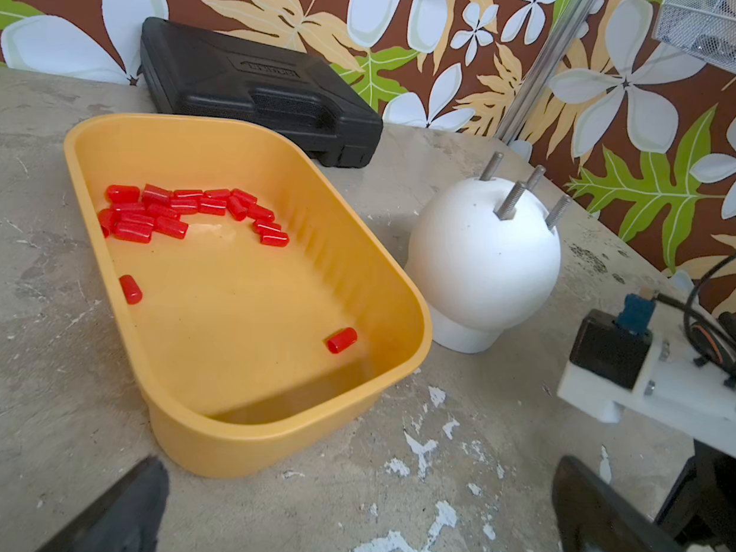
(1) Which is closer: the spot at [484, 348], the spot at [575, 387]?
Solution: The spot at [575, 387]
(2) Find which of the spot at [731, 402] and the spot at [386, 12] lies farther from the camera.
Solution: The spot at [386, 12]
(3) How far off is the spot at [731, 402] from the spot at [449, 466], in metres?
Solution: Approximately 0.147m
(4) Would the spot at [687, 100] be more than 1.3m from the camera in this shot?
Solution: No
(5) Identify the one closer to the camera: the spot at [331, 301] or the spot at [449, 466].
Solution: The spot at [449, 466]
